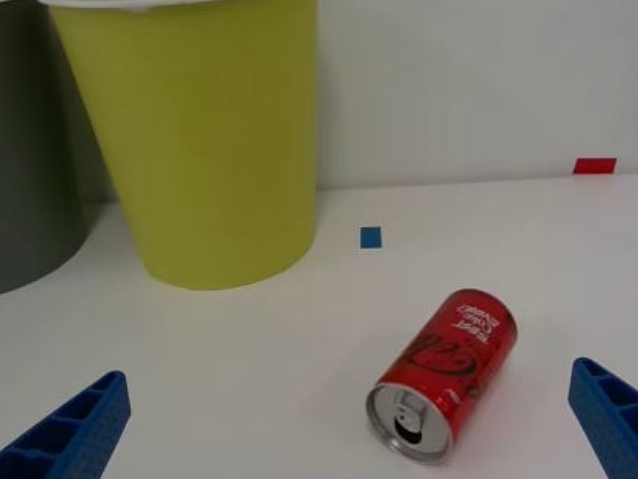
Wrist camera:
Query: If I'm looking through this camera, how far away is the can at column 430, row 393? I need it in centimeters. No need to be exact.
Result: 31 centimeters.
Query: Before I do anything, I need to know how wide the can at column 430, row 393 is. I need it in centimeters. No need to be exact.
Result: 5 centimeters.
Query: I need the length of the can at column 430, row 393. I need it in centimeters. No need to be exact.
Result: 11 centimeters.
